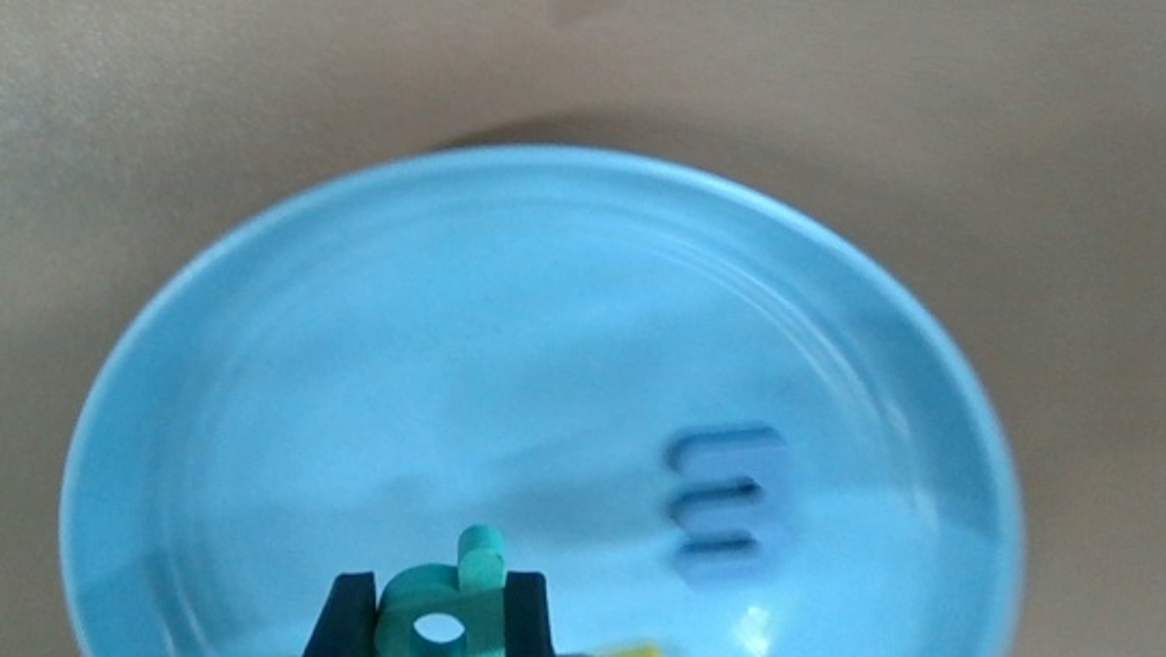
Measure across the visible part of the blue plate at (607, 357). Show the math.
Actual size ≈ 18.1 cm
Edge pixels: (88, 401), (1018, 501)
Size in pixels = √((1018 - 88)² + (501 - 401)²) = 935 px
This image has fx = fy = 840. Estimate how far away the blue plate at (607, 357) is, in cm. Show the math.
Distance = focal length · actual size / size in pixels = 840 · 18.1 / 935 = 16.3 cm
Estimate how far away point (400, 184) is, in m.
0.149
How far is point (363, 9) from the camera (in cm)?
15.9
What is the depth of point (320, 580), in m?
0.199
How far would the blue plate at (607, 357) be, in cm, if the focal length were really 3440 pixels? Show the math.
Distance = focal length · actual size / size in pixels = 3440 · 18.1 / 935 = 66.6 cm
